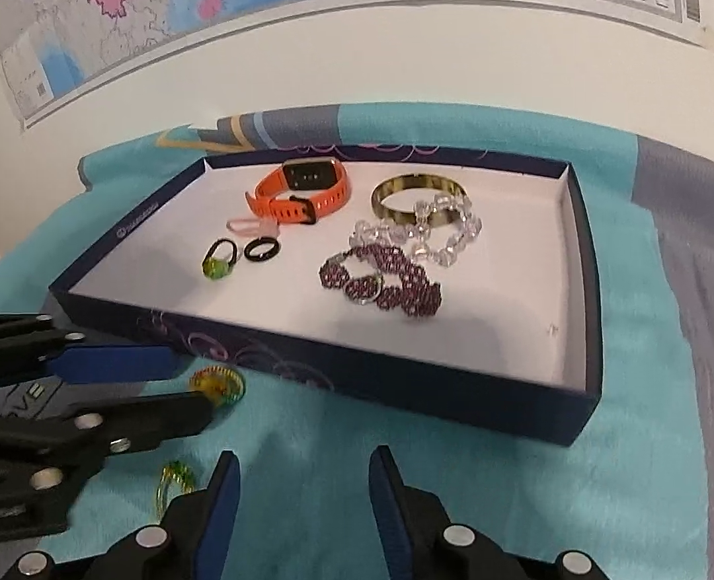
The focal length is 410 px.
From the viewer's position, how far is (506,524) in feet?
0.352

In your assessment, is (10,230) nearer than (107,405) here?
No

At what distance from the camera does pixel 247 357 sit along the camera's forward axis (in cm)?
16.2

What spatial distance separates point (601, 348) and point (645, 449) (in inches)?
1.88

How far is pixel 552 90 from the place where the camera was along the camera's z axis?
0.892 feet

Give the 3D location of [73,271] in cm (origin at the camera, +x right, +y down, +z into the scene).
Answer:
(-18.9, -2.0, 22.6)

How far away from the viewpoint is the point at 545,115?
283 millimetres

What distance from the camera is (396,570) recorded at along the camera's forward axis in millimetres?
73

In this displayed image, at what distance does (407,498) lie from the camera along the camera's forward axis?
88 millimetres

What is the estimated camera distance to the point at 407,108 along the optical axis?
1.060ft

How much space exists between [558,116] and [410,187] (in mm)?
146

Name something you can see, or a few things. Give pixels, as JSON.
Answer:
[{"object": "purple bead bracelet", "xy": [383, 281]}, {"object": "yellow glass ring", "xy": [221, 383]}]

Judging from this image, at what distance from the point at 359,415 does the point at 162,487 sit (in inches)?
3.27

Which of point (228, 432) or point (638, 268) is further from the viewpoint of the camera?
point (638, 268)

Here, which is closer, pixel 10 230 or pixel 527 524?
pixel 527 524

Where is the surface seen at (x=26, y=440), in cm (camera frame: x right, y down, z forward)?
(-9.0, 3.8, 7.8)

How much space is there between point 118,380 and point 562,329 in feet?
0.655

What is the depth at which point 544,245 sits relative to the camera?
0.216 m
